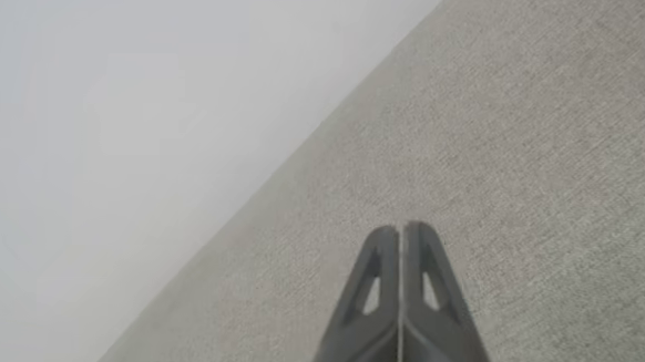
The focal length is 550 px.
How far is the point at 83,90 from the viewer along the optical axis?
2.002 ft

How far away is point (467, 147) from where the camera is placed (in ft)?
0.85

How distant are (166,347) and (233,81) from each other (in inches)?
11.95

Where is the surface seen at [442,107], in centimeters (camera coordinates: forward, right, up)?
(29.7, 6.7, 4.0)

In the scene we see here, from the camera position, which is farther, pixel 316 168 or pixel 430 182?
pixel 316 168

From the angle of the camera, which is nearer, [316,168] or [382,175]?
[382,175]

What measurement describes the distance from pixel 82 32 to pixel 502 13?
1.506 ft

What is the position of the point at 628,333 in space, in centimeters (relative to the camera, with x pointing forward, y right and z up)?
(15.6, 9.1, -4.6)

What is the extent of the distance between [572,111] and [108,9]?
20.07 inches

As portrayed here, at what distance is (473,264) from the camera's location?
8.52 inches

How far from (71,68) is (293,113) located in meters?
0.24

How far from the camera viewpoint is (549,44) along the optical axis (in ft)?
0.82

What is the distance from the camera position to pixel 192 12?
0.59 metres

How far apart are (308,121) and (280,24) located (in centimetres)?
12.2

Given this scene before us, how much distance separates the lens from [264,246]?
15.59 inches

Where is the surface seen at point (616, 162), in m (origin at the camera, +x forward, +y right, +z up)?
(0.186, 0.106, 0.006)

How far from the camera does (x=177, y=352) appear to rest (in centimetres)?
43.3

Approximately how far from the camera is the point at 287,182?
0.43 meters

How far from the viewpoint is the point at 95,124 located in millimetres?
621

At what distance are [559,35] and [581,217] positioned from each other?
10.5 cm
